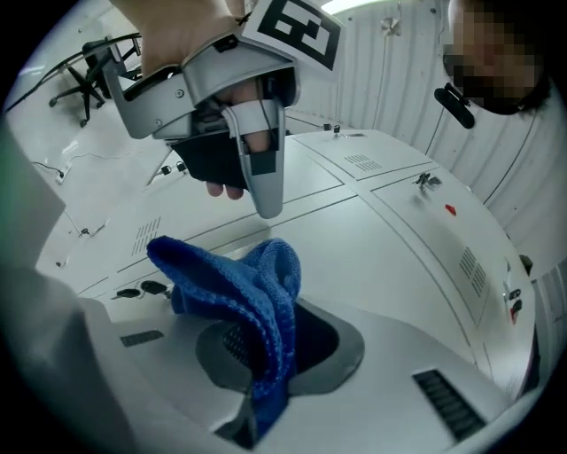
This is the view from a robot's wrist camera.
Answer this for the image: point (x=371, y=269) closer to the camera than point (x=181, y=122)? No.
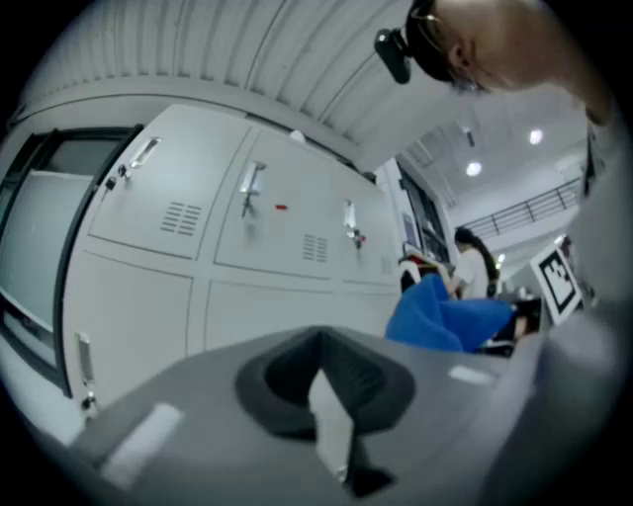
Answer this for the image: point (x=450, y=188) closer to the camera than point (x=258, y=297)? No.
